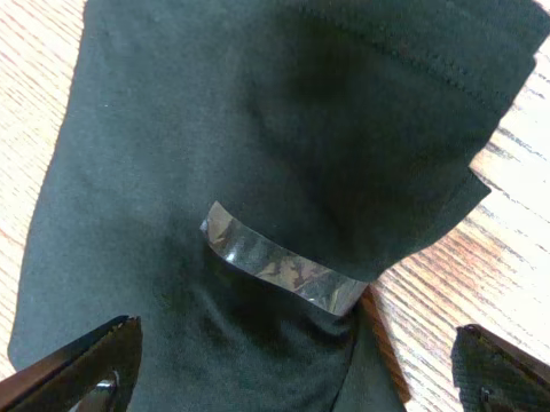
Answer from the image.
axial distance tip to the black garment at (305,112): 3.9 centimetres.
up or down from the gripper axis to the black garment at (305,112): Up.
